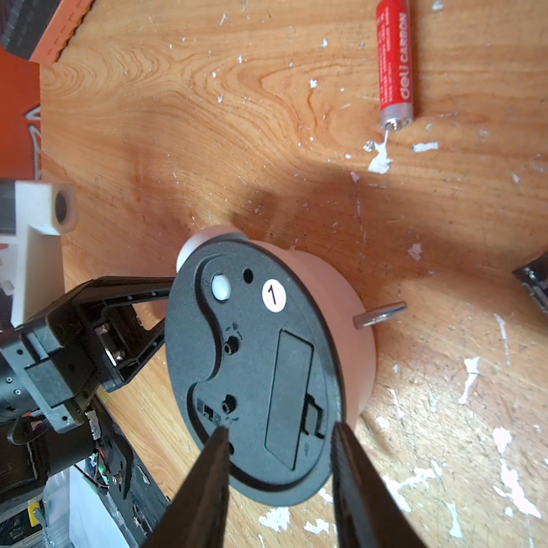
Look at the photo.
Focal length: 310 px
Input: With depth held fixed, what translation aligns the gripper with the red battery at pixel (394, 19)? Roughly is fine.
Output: Right 5 centimetres, then up 12 centimetres
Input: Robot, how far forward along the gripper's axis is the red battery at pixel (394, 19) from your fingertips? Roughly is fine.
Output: 10 centimetres
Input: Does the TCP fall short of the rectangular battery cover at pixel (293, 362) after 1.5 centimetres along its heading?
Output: Yes
